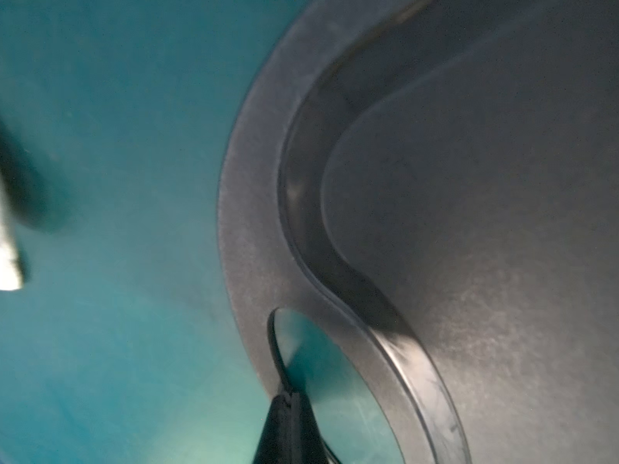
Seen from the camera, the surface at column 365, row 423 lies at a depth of 8.7 cm.
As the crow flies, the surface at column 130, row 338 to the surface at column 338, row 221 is 10.5 cm.
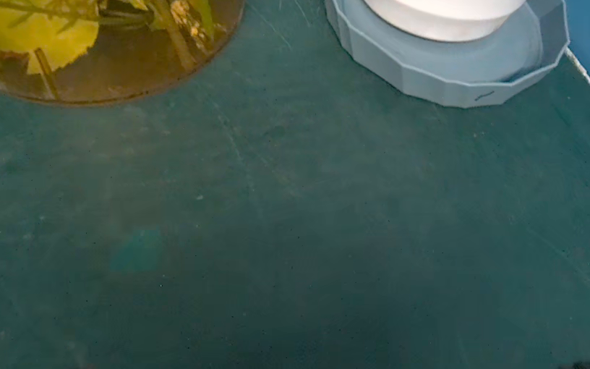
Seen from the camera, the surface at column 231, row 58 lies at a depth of 25.2 cm.
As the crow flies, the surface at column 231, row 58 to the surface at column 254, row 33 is 2.4 cm.
